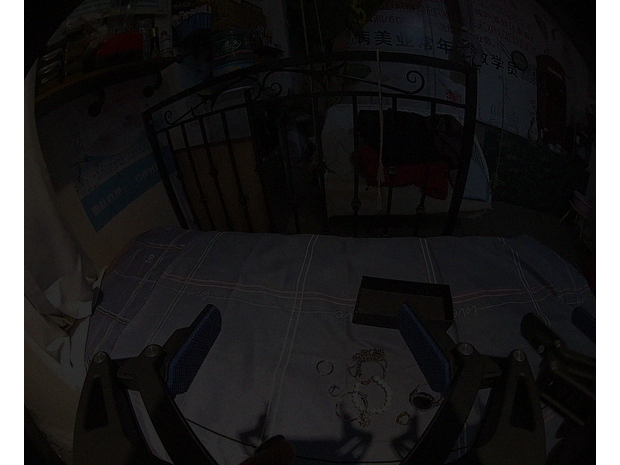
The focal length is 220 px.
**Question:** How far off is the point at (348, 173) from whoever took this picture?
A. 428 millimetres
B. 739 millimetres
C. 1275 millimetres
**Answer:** C

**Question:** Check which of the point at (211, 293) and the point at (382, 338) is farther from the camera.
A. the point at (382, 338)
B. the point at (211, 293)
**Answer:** B

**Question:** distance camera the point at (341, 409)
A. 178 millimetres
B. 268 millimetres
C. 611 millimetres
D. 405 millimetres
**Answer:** B

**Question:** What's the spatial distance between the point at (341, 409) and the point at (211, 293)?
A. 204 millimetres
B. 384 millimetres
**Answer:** B

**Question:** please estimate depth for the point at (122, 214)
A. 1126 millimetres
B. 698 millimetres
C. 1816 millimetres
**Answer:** B

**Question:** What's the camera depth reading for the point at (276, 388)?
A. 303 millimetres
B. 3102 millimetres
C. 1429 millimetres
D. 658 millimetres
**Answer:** A

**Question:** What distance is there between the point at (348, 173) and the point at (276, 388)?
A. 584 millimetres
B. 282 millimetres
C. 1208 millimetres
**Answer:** C

